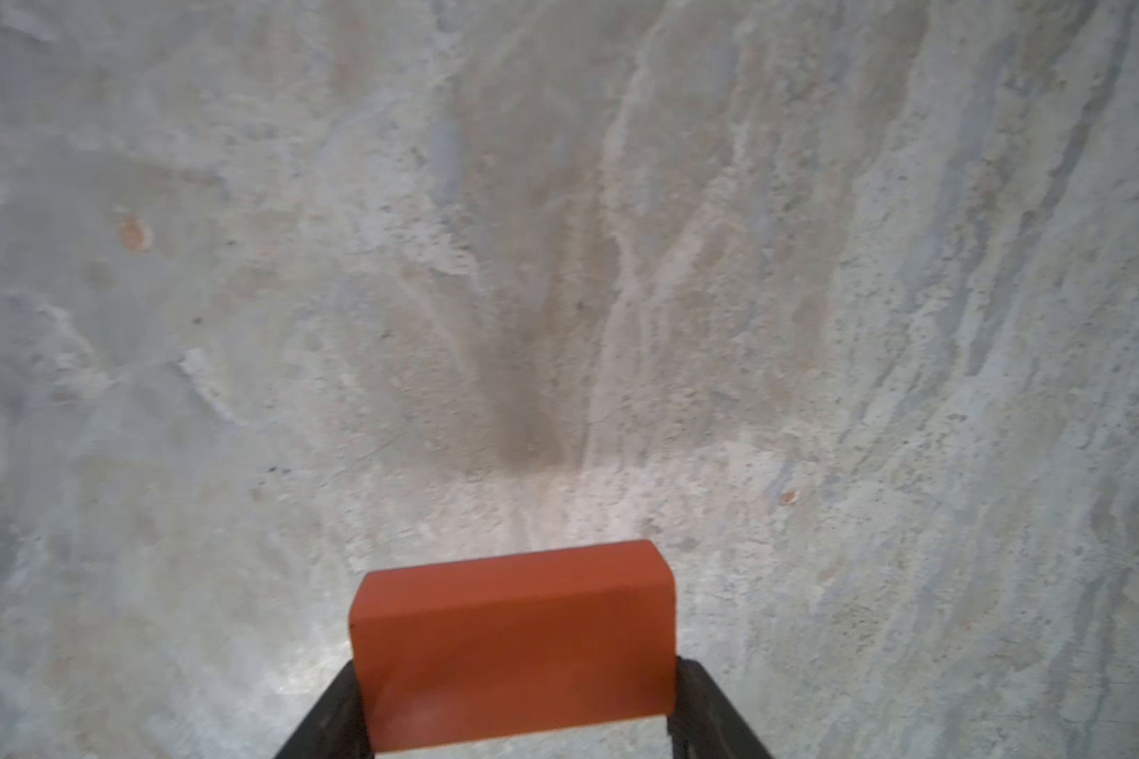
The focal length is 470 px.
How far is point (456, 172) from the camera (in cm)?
12.8
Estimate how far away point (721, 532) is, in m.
0.15
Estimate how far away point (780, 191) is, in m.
0.13
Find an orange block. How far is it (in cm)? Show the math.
Pixel: (531, 642)
Endpoints: (355, 664), (674, 627)
Apparent span = √((674 − 355)² + (664 − 627)²) = 321 px
Real span ≈ 5.9 cm
Distance = focal length × real span ÷ apparent span = 470 × 5.9 ÷ 321 = 8.6 cm
